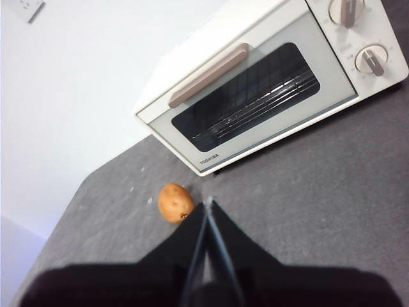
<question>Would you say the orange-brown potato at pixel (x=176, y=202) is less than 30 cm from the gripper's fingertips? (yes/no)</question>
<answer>No.</answer>
